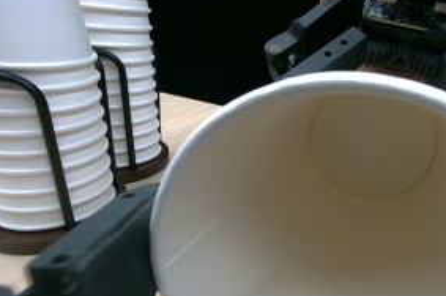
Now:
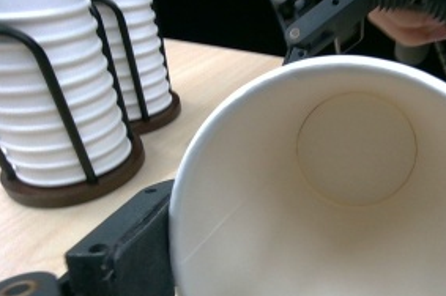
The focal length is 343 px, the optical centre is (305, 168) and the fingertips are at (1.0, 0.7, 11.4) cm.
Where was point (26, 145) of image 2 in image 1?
[7, 187]
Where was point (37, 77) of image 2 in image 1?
[33, 122]
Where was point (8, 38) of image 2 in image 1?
[12, 84]
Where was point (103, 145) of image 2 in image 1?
[87, 192]
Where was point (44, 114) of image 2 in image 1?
[33, 157]
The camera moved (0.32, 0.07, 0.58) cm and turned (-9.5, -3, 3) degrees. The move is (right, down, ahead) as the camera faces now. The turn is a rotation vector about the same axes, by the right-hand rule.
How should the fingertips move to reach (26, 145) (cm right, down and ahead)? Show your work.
Same point in image 1: (7, 187)
Lens distortion: small
With the camera's turn undone = (7, 187) rotated by (9.5, 3, -3) degrees = (37, 145)
Parallax in x = 37 − 26 = 11 px
Pixels from centre = 37 − 305 = -268 px
Depth = (focal length × move right − pixels from centre × move ahead) ÷ parallax = (343 × 0.32 − (-268) × 0.58) ÷ 11 = (109.76 − (-155.44)) ÷ 11 = 265.2 ÷ 11 = 24.1 cm
Right of the camera ≈ -19.9 cm
Down from the camera ≈ -1.7 cm
Offset = (right, down, depth) − fingertips = (-19.9, -1.7, 24.1) − (1.0, 0.7, 11.4) = (-20.9, -2.4, 12.7) cm
Would the fingertips close on that exact spot? no
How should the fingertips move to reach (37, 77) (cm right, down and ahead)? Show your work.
Same point in image 1: (33, 122)
Lens distortion: small
With the camera's turn undone = (33, 122) rotated by (9.5, 3, -3) degrees = (49, 79)
Parallax in x = 49 − 37 = 12 px
Pixels from centre = 49 − 305 = -256 px
Depth = (focal length × move right − pixels from centre × move ahead) ÷ parallax = (343 × 0.32 − (-256) × 0.58) ÷ 12 = (109.76 − (-148.48)) ÷ 12 = 258.24 ÷ 12 = 21.5 cm
Right of the camera ≈ -17.0 cm
Down from the camera ≈ -5.8 cm
Offset = (right, down, depth) − fingertips = (-17.0, -5.8, 21.5) − (1.0, 0.7, 11.4) = (-18.0, -6.5, 10.1) cm
Would the fingertips close on that exact spot? no
